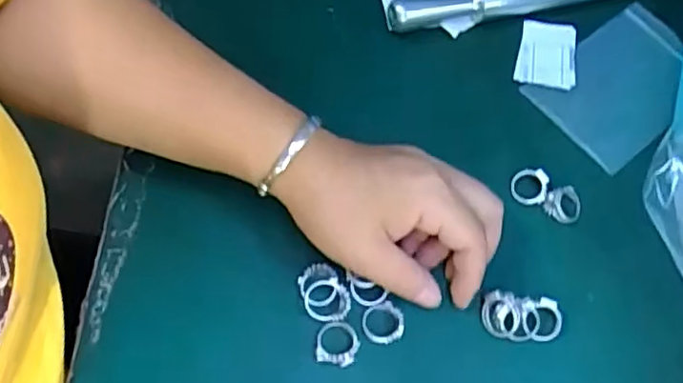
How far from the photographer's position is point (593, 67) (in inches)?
16.44

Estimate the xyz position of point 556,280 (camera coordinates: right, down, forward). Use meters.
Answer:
(0.123, 0.051, 0.363)

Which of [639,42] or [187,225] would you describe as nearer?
[187,225]

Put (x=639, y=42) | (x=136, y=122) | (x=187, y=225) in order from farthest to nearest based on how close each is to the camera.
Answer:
(x=639, y=42) → (x=187, y=225) → (x=136, y=122)

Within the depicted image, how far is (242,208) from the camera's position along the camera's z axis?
363 mm

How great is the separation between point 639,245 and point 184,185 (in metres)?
0.267

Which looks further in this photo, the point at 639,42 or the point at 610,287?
the point at 639,42

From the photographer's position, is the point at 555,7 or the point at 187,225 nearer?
the point at 187,225

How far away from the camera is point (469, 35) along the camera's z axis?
435mm

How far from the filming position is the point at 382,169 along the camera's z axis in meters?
0.317

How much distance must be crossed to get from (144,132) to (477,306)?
0.659 ft

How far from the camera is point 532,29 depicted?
43.8cm

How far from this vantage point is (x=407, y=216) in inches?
12.39

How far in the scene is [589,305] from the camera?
0.358 metres

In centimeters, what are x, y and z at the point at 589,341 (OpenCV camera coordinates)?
(13.7, 8.3, 34.9)

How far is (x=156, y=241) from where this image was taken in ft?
1.166

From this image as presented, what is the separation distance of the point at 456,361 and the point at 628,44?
23.9cm

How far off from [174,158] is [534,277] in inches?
8.50

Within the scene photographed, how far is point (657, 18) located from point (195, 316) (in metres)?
0.373

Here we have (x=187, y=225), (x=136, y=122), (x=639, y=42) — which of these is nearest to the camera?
(x=136, y=122)

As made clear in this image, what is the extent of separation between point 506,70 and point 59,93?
27.4 cm

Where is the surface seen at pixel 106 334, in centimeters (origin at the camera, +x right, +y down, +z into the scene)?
(-12.3, 7.5, 33.1)

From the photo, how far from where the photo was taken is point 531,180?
1.241 feet
